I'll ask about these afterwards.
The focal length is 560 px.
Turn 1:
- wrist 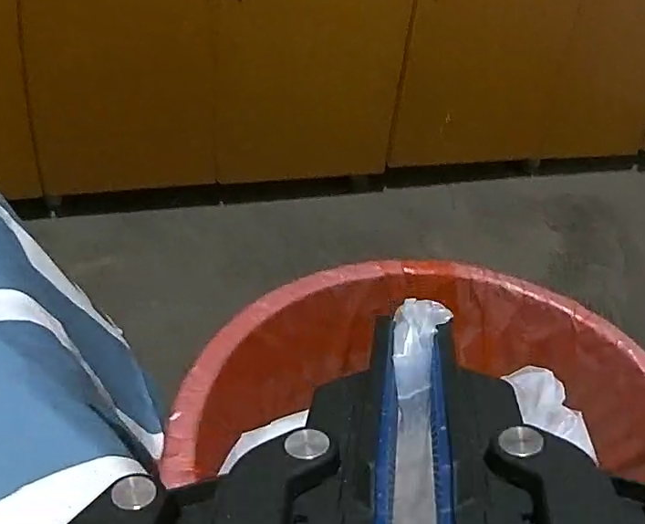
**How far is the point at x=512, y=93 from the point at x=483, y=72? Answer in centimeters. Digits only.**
10.3

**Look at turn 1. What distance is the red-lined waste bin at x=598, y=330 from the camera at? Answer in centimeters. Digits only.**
31.3

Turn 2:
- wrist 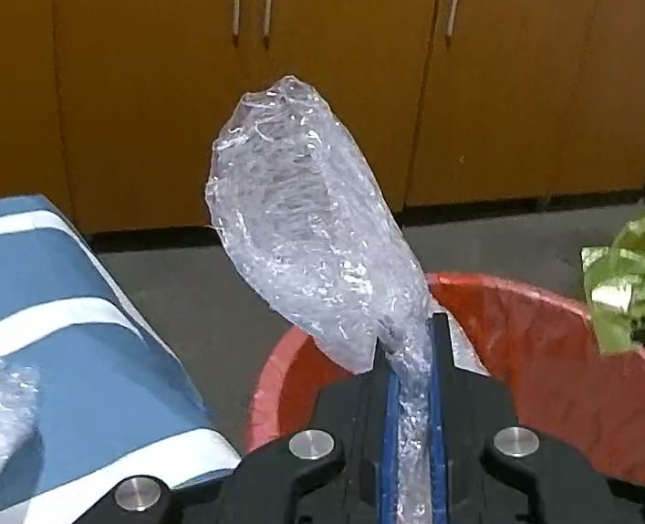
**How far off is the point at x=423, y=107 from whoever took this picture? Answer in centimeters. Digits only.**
115.8

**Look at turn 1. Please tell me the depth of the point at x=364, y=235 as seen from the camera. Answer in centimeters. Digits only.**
116.6

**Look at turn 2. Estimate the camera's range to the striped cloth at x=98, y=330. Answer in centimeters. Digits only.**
33.6

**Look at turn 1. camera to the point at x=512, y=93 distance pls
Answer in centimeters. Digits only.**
117.5

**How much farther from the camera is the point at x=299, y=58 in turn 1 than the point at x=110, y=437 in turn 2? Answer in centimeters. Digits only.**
74.1

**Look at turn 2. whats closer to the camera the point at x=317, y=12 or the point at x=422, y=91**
point at x=317, y=12

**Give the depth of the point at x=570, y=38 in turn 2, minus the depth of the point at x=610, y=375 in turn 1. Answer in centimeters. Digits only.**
81.7

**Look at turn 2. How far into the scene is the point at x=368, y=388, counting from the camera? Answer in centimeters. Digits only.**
9.6

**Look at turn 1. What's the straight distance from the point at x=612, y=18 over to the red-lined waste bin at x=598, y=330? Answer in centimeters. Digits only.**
110.3

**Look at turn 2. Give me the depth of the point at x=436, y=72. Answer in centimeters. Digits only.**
111.3

